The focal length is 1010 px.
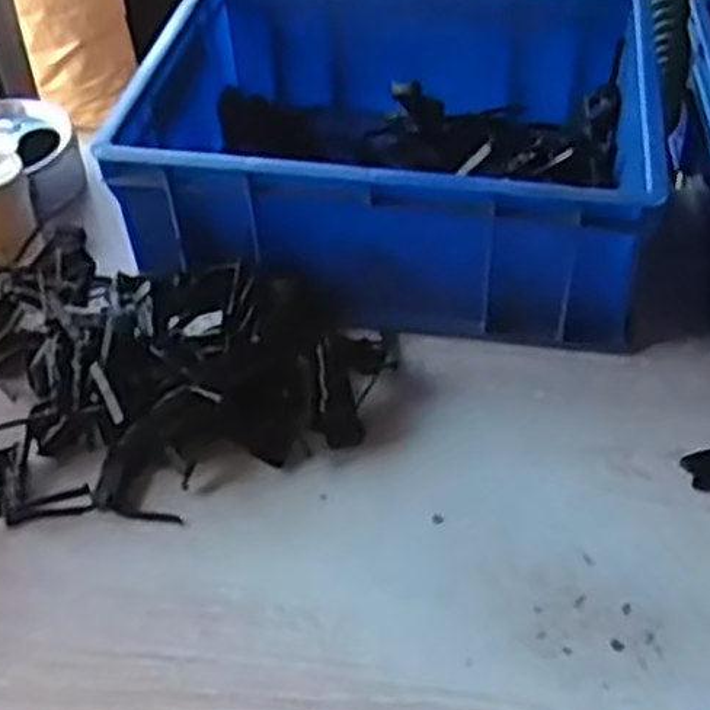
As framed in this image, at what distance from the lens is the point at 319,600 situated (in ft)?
1.752

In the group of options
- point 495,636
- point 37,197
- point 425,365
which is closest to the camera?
point 495,636

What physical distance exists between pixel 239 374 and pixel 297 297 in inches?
3.55

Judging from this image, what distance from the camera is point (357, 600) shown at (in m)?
0.533

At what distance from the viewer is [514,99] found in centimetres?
78.2

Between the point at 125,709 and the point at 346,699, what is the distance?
103 millimetres

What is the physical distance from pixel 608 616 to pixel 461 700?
0.087m

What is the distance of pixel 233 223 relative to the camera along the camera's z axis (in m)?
0.614

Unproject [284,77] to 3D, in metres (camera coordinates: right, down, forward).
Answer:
(-0.058, -0.225, 0.806)

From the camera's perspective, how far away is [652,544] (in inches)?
21.36

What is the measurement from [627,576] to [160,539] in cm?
24.8

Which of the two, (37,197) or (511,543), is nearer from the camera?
(511,543)

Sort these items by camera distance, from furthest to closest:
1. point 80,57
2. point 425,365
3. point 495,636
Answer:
1. point 80,57
2. point 425,365
3. point 495,636

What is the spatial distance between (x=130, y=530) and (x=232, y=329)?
0.123m

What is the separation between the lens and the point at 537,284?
610mm

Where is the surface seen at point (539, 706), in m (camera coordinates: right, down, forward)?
(0.087, 0.165, 0.490)

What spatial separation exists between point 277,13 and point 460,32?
0.468 ft

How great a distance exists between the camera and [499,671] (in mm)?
501

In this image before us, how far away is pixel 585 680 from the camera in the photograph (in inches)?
19.59

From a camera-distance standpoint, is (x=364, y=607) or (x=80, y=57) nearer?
(x=364, y=607)

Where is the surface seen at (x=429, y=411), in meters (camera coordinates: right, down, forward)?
(0.045, 0.033, 0.609)

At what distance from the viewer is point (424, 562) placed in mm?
545
